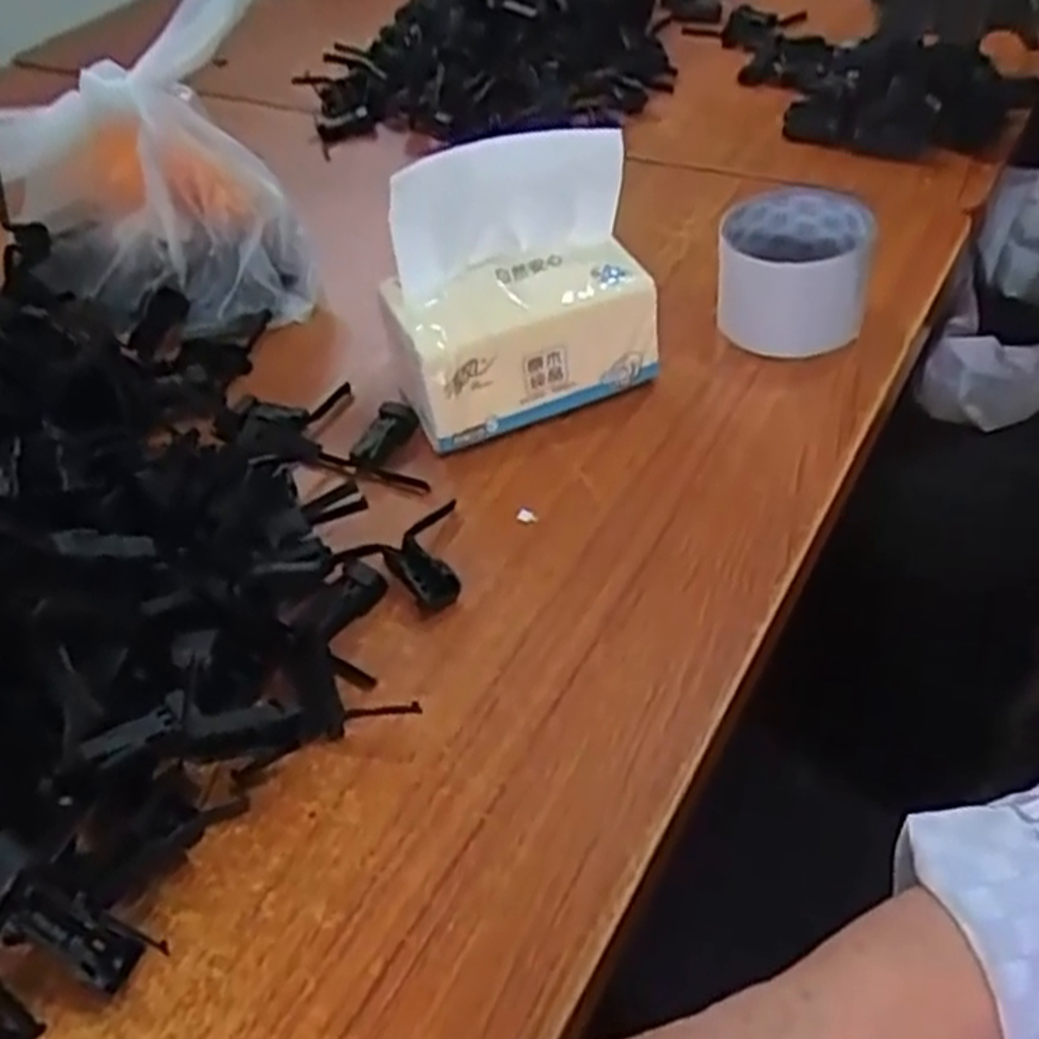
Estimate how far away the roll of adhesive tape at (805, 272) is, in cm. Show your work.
Edges: (795, 185), (795, 359)
Physical size ≈ 10.1 cm
Size in pixels = 359 - 185 = 174 px
Focal length ≈ 990 px
Depth = focal length * physical size / size in pixels = 990 * 10.1 / 174 = 57.5 cm
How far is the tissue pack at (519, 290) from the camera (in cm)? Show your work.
Edges: (484, 140), (546, 419)
Physical size ≈ 15.5 cm
Size in pixels = sqrt((546 - 484)^2 + (419 - 140)^2) = 286 px
Depth = focal length * physical size / size in pixels = 990 * 15.5 / 286 = 53.7 cm
